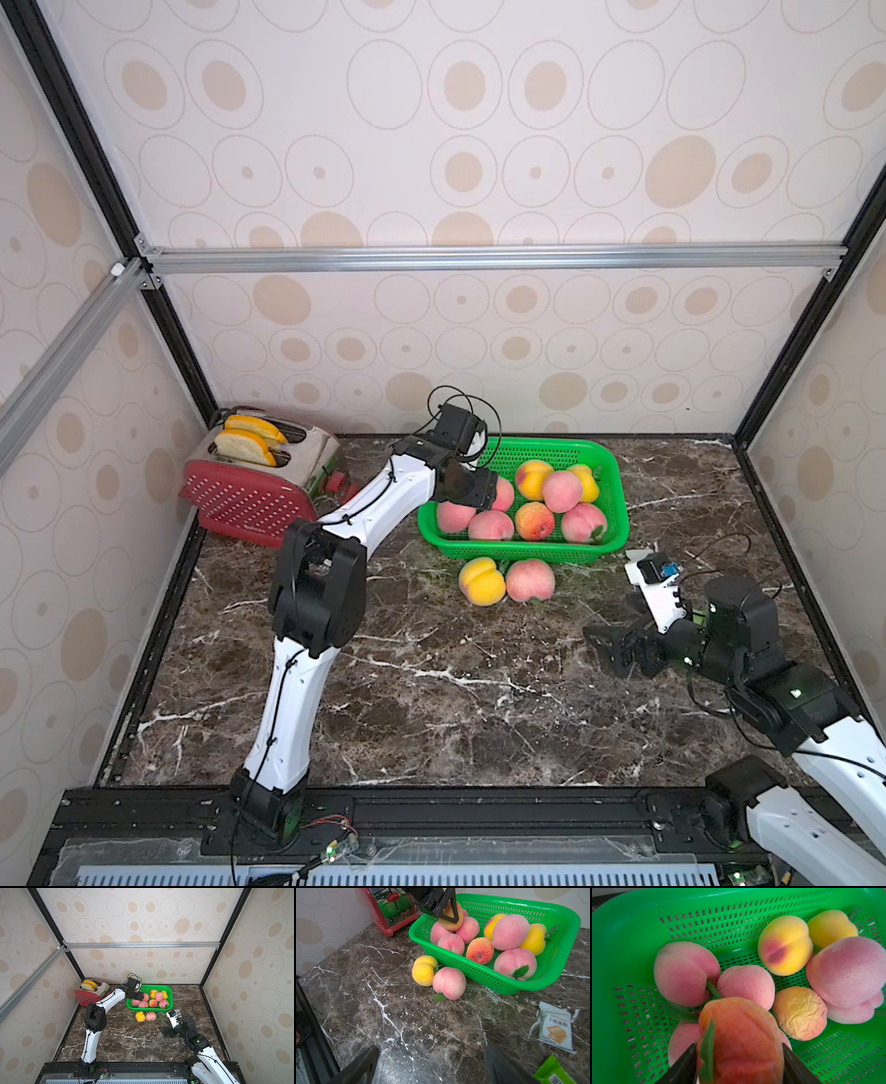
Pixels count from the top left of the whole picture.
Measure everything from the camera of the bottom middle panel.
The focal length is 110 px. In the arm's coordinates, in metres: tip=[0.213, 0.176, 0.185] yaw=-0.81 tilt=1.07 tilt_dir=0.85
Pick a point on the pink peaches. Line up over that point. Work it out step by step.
Pink peaches: pixel (451, 943)
Where the gripper would land: (447, 1061)
Gap right in the image ≈ 0.035 m
Gap up in the image ≈ 0.258 m
Image right, in the arm's axes = (cos(yaw), sin(yaw)) = (cos(-0.81), sin(-0.81)) = (0.689, -0.724)
Image up, in the arm's axes = (-sin(yaw), cos(yaw)) = (0.724, 0.689)
Move = gap right * image right + gap up * image up = 0.035 * (0.689, -0.724) + 0.258 * (0.724, 0.689) = (0.211, 0.152) m
New position = tip + move = (0.213, 0.176) + (0.211, 0.152) = (0.424, 0.328) m
Distance to move = sqrt(0.211^2 + 0.152^2) = 0.260 m
Lined up to begin with (within 0.02 m)? 0.260 >= 0.02, so no
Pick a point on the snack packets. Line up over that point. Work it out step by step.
Snack packets: pixel (556, 1027)
Where the gripper would land: (447, 1061)
Gap right in the image ≈ 0.220 m
Gap up in the image ≈ 0.051 m
Image right, in the arm's axes = (cos(yaw), sin(yaw)) = (cos(-0.81), sin(-0.81)) = (0.689, -0.724)
Image up, in the arm's axes = (-sin(yaw), cos(yaw)) = (0.724, 0.689)
Move = gap right * image right + gap up * image up = 0.220 * (0.689, -0.724) + 0.051 * (0.724, 0.689) = (0.189, -0.124) m
New position = tip + move = (0.213, 0.176) + (0.189, -0.124) = (0.402, 0.052) m
Distance to move = sqrt(0.189^2 + (-0.124)^2) = 0.226 m
Lined up to begin with (within 0.02 m)? 0.226 >= 0.02, so no
